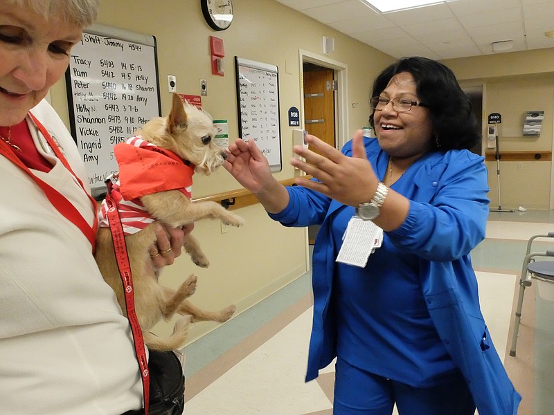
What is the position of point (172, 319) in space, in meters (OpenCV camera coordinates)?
(-0.73, 0.79, 2.89)

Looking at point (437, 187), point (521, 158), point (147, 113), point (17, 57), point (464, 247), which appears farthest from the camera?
point (521, 158)

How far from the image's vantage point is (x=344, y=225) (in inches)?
57.9

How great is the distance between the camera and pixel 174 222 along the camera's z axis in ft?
4.26

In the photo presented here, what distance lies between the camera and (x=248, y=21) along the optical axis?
3.66 meters

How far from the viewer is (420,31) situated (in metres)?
5.71

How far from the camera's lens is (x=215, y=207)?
4.96ft

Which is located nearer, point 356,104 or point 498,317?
point 498,317

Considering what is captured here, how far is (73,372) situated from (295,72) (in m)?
4.16

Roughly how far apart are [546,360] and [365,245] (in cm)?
224

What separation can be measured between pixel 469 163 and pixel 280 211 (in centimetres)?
65

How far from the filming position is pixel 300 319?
3.47 metres

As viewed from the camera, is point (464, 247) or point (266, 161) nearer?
point (464, 247)

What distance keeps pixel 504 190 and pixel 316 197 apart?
26.9 feet

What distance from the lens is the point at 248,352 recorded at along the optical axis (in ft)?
9.73

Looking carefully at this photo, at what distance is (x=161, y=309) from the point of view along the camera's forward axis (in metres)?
1.28

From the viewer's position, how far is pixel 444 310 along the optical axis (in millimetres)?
1199

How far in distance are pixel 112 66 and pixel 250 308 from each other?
7.65 feet

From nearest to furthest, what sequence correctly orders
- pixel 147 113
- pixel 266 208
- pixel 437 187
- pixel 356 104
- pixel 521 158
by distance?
pixel 437 187
pixel 266 208
pixel 147 113
pixel 356 104
pixel 521 158

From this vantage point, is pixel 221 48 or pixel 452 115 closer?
pixel 452 115

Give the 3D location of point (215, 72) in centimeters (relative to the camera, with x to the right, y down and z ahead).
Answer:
(-49, -107, 327)

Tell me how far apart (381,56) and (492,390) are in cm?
656

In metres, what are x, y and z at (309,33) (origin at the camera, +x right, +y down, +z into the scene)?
(0.37, -1.97, 4.66)
